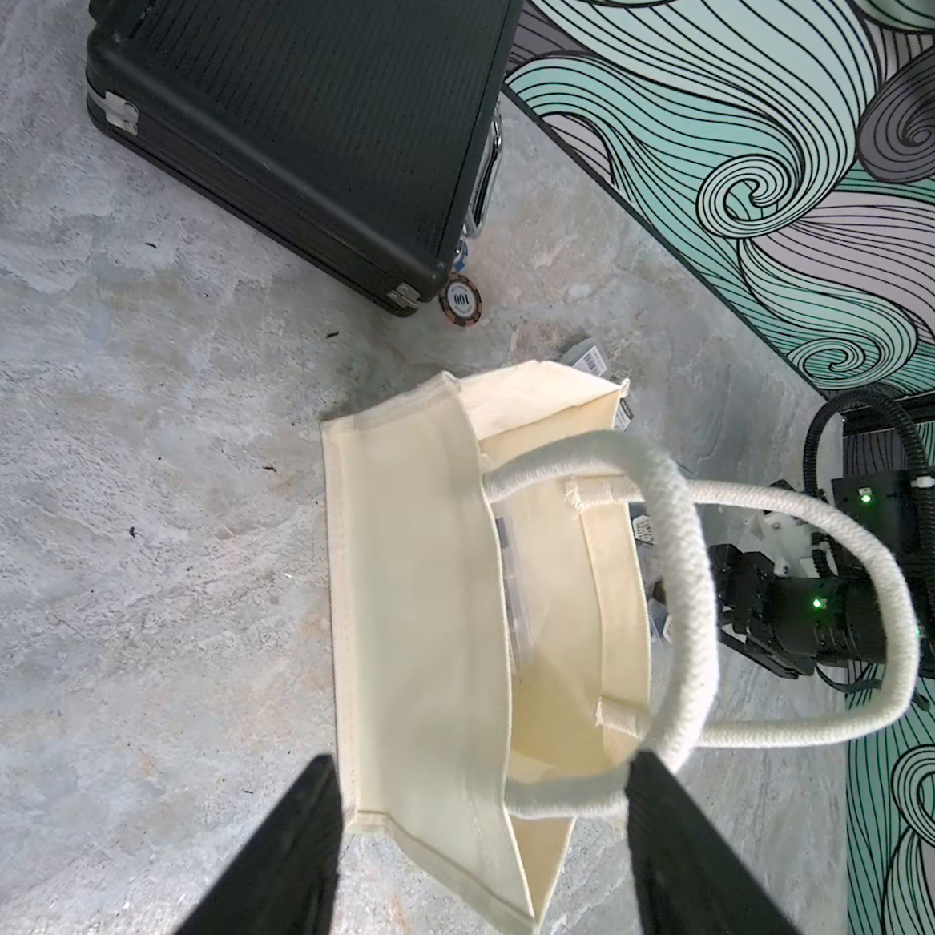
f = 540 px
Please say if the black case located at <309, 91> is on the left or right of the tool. left
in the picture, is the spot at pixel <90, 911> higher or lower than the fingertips lower
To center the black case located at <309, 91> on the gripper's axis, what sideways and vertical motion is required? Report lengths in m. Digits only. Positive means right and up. (-0.104, 0.129)
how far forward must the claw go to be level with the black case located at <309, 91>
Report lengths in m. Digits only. 0.318
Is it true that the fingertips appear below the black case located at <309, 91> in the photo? yes
